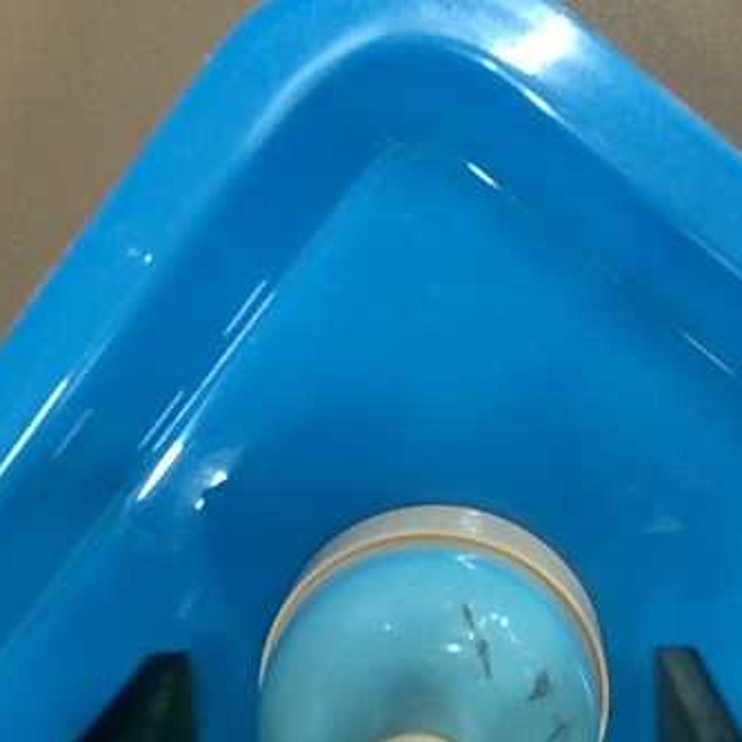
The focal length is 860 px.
fingertip distance (the tray near (423, 256)) - 79 mm
